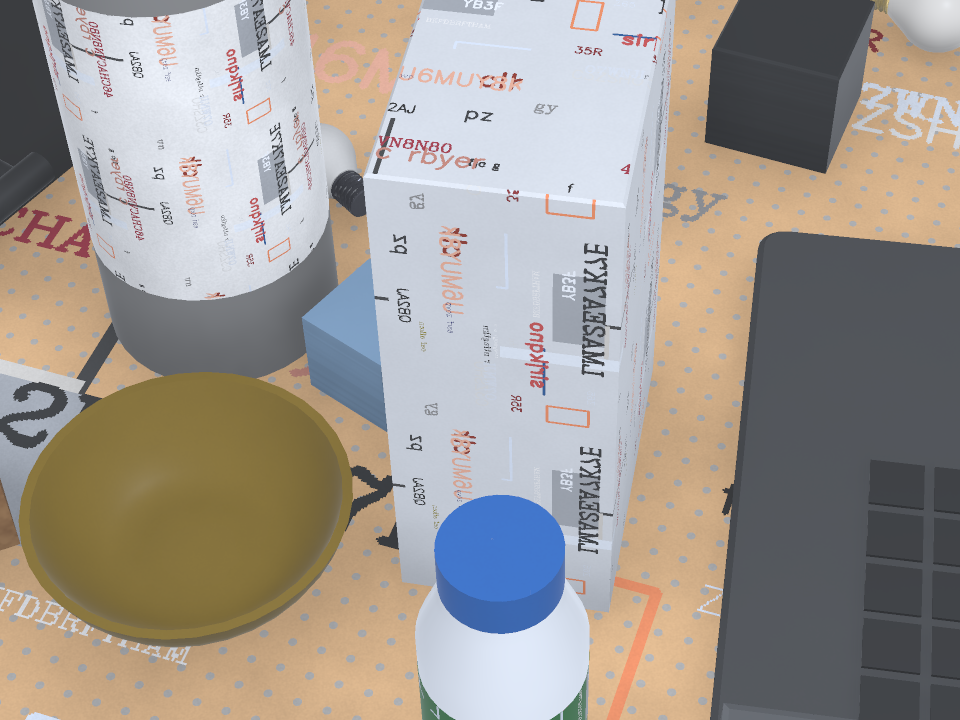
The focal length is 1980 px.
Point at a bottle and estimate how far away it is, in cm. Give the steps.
Pixel: (502, 619)
Edges: (421, 607), (583, 607)
Size in pixels = 583 - 421 = 162 px
Physical size ≈ 3.9 cm
Depth = focal length * physical size / size in pixels = 1980 * 3.9 / 162 = 47.7 cm
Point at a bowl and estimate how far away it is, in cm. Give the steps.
Pixel: (186, 508)
Edges: (19, 521), (352, 498)
Size in pixels = sqrt((352 - 19)^2 + (521 - 498)^2) = 334 px
Physical size ≈ 9.5 cm
Depth = focal length * physical size / size in pixels = 1980 * 9.5 / 334 = 56.3 cm
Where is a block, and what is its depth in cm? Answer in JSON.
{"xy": [788, 78], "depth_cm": 66.7}
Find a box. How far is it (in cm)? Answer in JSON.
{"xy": [521, 265], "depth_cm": 47.1}
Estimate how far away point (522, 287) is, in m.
0.476
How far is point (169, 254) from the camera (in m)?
0.591
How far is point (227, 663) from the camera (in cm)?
56.6
